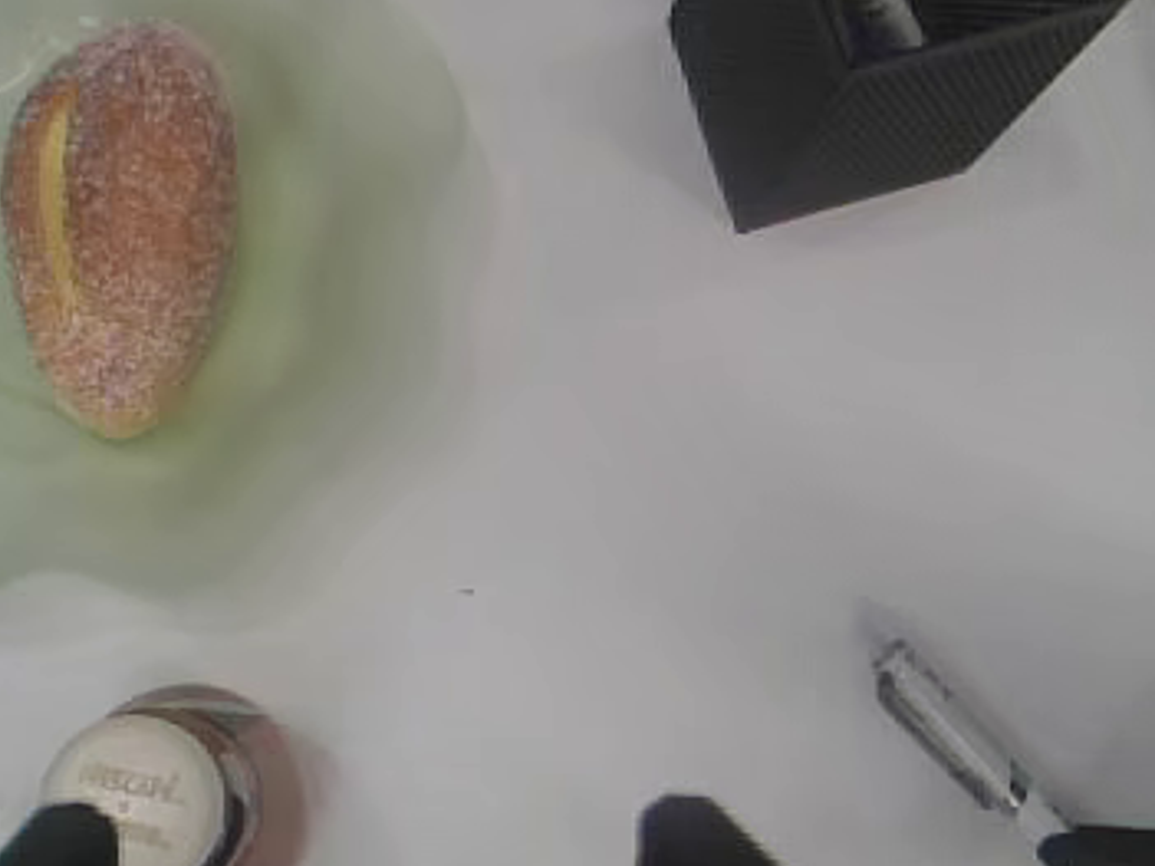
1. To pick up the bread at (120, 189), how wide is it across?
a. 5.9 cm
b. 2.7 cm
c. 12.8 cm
a
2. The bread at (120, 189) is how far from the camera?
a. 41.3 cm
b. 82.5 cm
a
